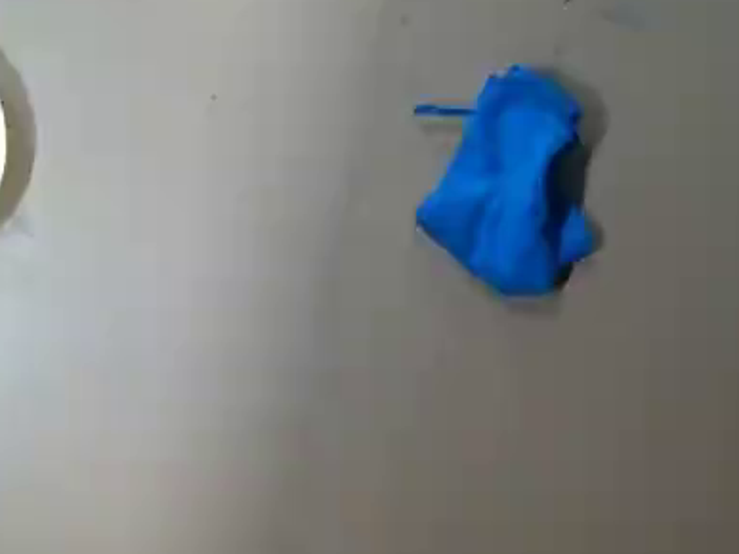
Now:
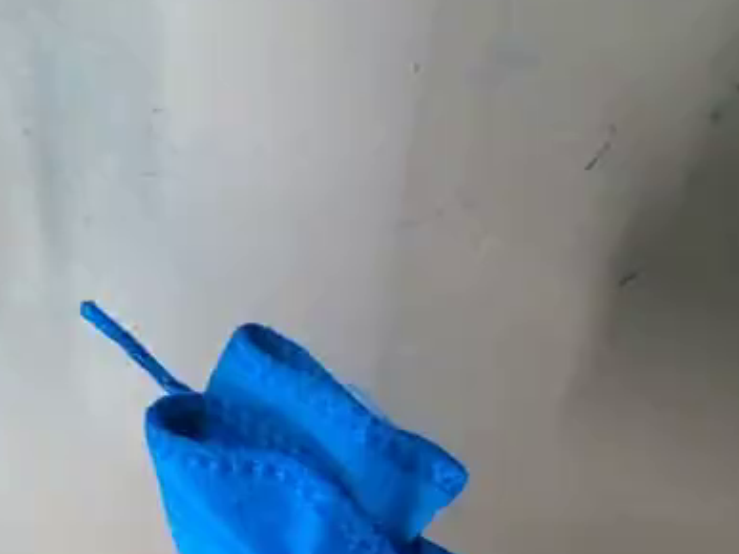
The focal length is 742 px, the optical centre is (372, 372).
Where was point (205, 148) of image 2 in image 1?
[238, 117]
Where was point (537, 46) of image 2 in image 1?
[427, 77]
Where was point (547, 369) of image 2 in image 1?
[429, 269]
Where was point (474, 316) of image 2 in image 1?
[387, 231]
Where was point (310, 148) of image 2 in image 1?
[299, 122]
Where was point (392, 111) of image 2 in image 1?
[347, 105]
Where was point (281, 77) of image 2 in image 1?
[287, 81]
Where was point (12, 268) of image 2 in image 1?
[103, 182]
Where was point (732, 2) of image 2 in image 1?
[526, 64]
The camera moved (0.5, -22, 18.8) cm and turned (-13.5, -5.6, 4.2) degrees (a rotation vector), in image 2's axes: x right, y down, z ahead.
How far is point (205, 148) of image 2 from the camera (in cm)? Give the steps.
In image 1: (238, 117)
Lens distortion: small
Without the rotation = (238, 117) rotated by (13.5, 5.6, -4.2) degrees = (274, -85)
Disparity in y = -85 - 148 = -233 px
Pixels from centre = -85 - 372 = -457 px
Depth = (focal length * move down - pixels from centre * move ahead) / disparity = (742 * (-22) - (-457) * 18.8) / (-233) = (-16324 - (-8591.6)) / (-233) = -7732.4 / (-233) = 33.2 cm
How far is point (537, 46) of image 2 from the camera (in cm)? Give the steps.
In image 1: (427, 77)
Lens distortion: small
Without the rotation = (427, 77) rotated by (13.5, 5.6, -4.2) degrees = (482, -163)
Disparity in y = -163 - 46 = -209 px
Pixels from centre = -163 - 372 = -535 px
Depth = (focal length * move down - pixels from centre * move ahead) / disparity = (742 * (-22) - (-535) * 18.8) / (-209) = (-16324 - (-10058)) / (-209) = -6266 / (-209) = 30.0 cm
